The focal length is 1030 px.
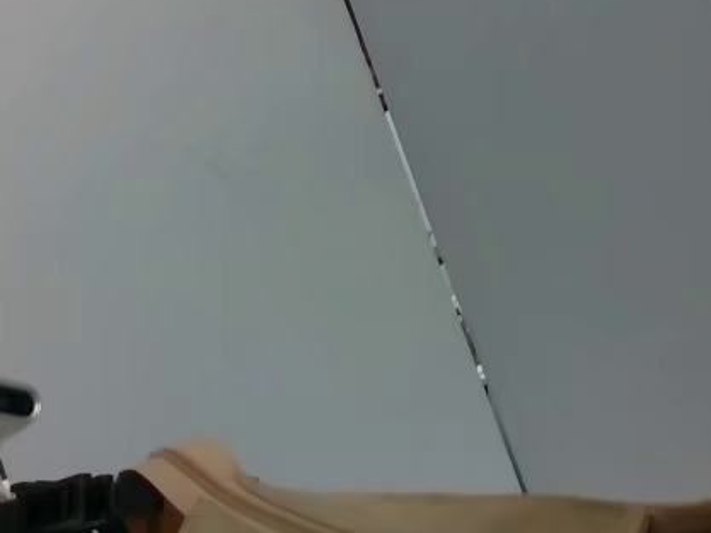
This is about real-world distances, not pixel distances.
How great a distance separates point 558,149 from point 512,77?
6.7cm

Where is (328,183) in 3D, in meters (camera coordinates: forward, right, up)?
(0.904, -0.024, 0.073)

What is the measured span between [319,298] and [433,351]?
0.11 meters

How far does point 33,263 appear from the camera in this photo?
828 mm

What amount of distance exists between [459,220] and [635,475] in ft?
0.83

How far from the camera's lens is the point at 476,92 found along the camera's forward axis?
2.622ft

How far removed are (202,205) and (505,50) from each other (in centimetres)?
28.7

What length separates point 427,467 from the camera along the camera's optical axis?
90.3cm

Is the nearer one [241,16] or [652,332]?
[652,332]

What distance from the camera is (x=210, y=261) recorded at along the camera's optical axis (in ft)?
2.85

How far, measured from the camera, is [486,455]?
92.0 cm

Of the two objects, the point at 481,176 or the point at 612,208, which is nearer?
the point at 612,208

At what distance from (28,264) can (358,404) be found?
29.7 centimetres

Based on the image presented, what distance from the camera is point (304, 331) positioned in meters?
0.89

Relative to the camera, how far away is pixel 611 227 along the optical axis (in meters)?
0.70

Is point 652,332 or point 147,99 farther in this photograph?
point 147,99

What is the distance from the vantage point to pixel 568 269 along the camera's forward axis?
0.76m

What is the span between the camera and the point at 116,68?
860 millimetres

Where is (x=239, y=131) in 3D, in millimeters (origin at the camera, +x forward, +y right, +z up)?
(886, -99, 116)

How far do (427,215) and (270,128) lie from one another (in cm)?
16.0

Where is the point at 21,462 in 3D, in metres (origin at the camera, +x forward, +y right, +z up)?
(0.812, -0.260, -0.153)
